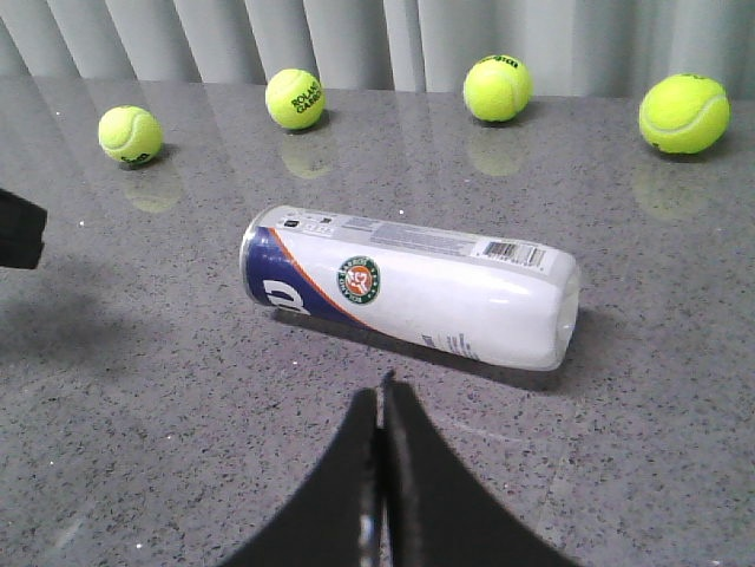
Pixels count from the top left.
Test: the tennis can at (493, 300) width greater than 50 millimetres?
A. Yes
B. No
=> A
